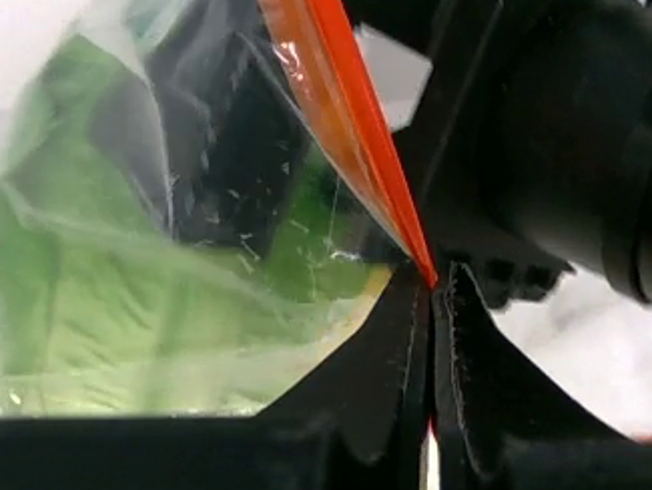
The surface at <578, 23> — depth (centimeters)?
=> Somewhere near 14.7 cm.
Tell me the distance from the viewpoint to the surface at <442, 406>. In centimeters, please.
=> Roughly 8.6 cm.
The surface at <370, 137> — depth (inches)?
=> Its depth is about 5.1 in.
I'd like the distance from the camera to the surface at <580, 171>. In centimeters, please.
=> It's about 14.0 cm away.
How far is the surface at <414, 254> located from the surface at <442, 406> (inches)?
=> That's roughly 2.0 in.
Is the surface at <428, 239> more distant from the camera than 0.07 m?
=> yes
